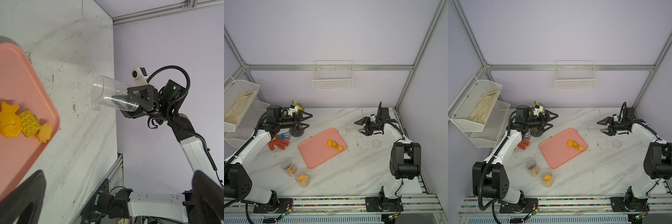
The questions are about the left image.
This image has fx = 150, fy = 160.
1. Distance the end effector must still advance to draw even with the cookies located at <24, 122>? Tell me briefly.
Something like 0.176 m.
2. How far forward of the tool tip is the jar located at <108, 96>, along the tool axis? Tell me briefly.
Roughly 0.231 m.
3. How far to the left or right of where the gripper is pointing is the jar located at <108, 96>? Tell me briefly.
Close to 0.029 m left.
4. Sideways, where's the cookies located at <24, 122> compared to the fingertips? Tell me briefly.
That's 0.193 m left.
